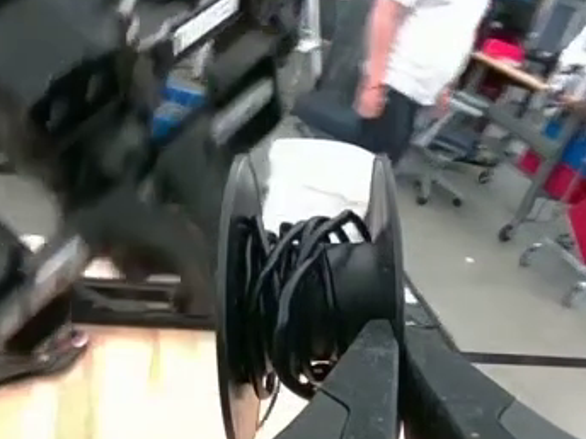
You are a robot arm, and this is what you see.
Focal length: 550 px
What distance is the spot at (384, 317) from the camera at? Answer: 113 mm
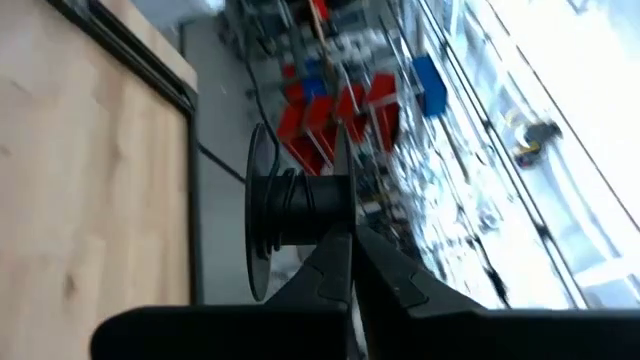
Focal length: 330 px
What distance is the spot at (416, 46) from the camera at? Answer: 4946 mm
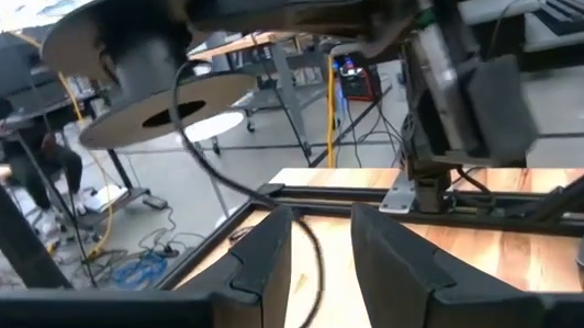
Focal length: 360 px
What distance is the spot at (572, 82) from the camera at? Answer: 2725 mm
